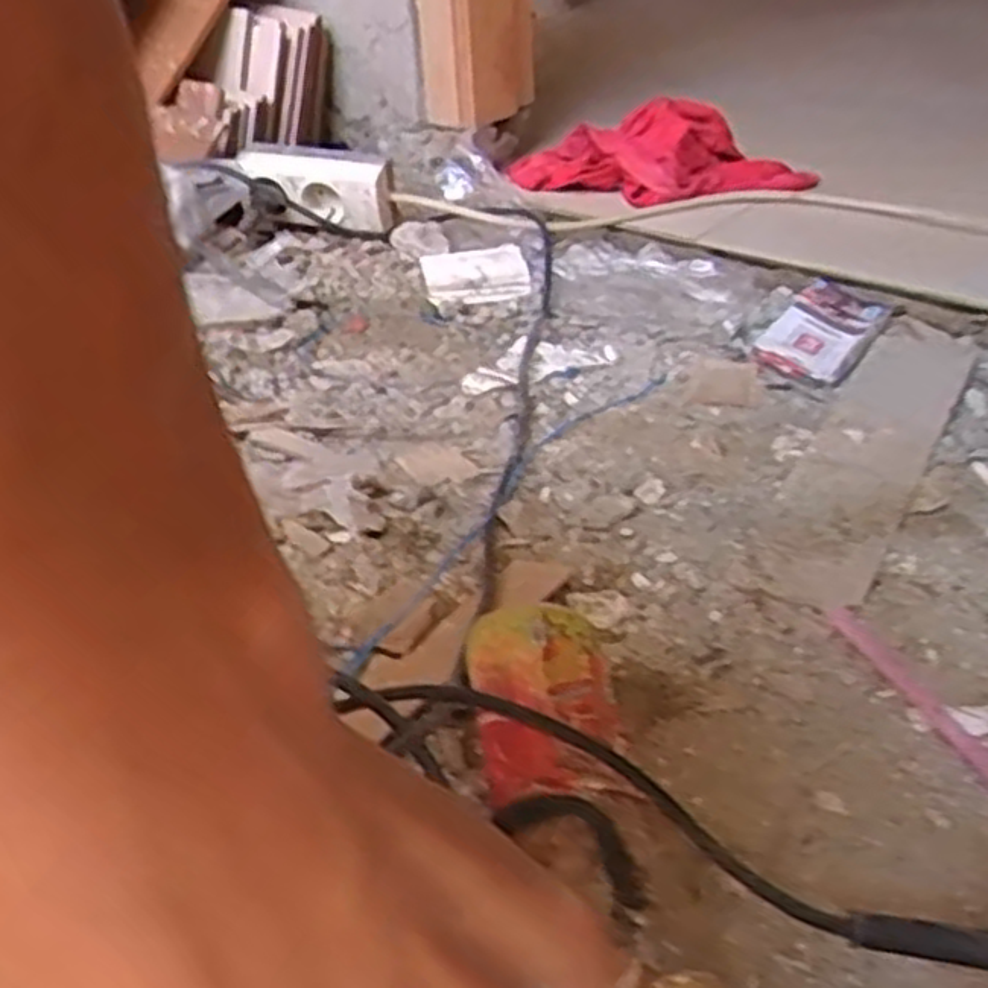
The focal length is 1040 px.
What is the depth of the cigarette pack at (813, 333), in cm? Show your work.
Endpoints: (847, 290), (783, 375)
Actual span ~ 7.7 cm
Apparent span = sqrt((847 - 783)**2 + (375 - 290)**2) = 106 px
Distance from the camera = focal length * actual span / apparent span = 1040 * 7.7 / 106 = 75.5 cm
